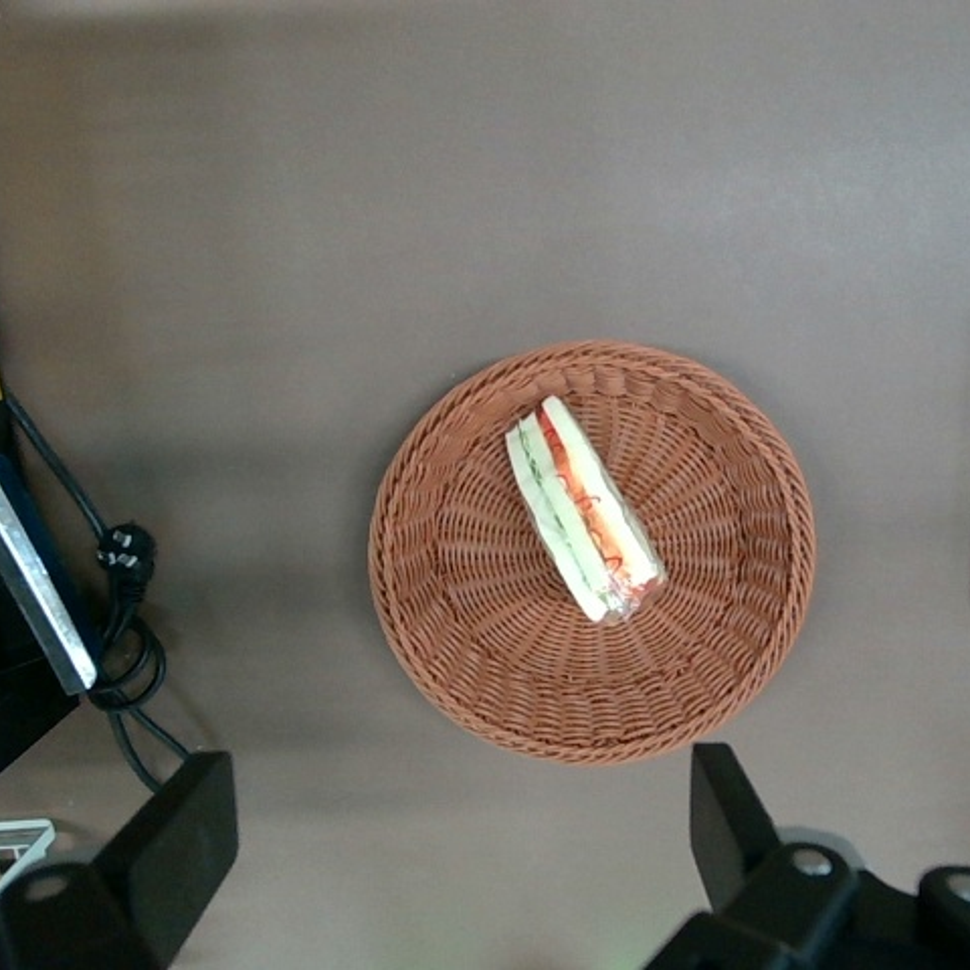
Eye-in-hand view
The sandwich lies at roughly 47.3 cm from the camera.
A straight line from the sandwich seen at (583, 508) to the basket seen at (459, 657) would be 16.1 cm long.
